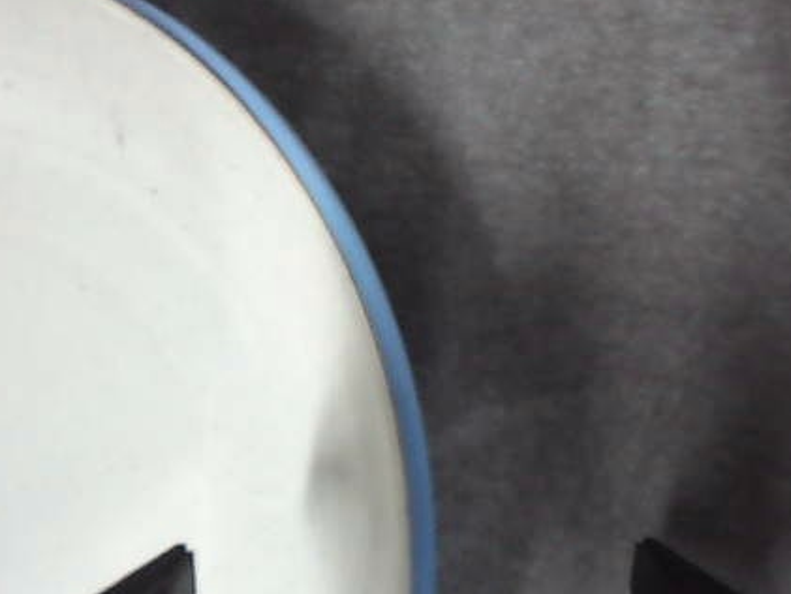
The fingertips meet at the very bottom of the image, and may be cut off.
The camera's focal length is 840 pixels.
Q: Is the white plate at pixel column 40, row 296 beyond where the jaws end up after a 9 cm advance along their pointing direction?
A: Nope
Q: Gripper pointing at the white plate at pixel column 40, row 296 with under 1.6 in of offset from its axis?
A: Nope
